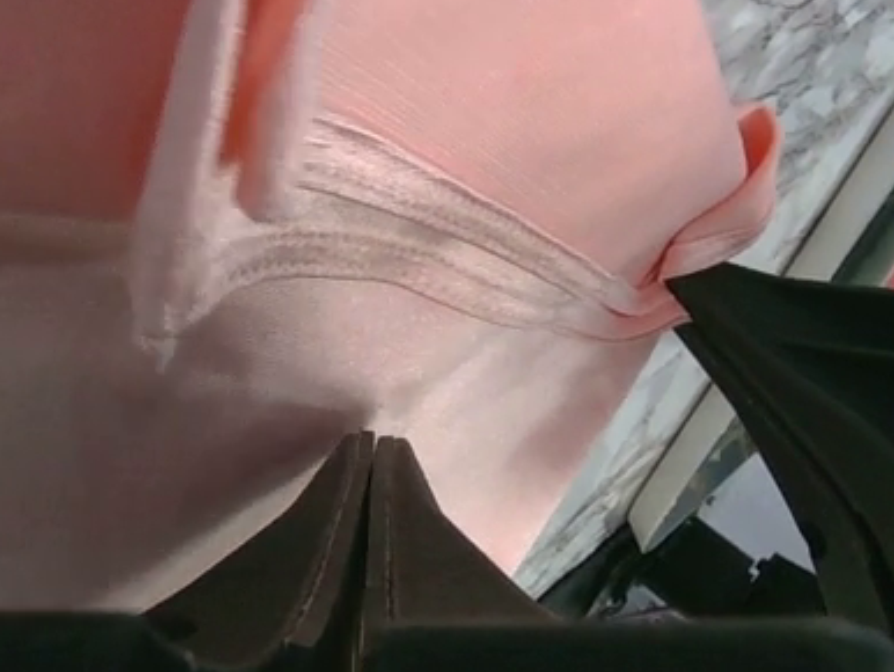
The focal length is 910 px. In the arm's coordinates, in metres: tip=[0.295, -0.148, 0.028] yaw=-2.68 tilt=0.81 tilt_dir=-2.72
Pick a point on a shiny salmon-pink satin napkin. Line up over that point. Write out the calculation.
Shiny salmon-pink satin napkin: at (144, 133)
Spot straight below the gripper: (343, 429)
Error right in the picture ≈ -0.019 m
Error up in the picture ≈ 0.072 m
Picture right, in the arm's axes = (cos(yaw), sin(yaw)) = (cos(-2.68), sin(-2.68)) = (-0.895, -0.445)
Picture up, in the arm's axes = (-sin(yaw), cos(yaw)) = (0.445, -0.895)
Move = error right * picture right + error up * picture up = -0.019 * (-0.895, -0.445) + 0.072 * (0.445, -0.895) = (0.049, -0.056) m
Target = tip + move = (0.295, -0.148) + (0.049, -0.056) = (0.344, -0.204) m
Length of the move = sqrt(0.049^2 + (-0.056)^2) = 0.074 m
Lined up before moving (within 0.02 m)? 0.074 >= 0.02, so no
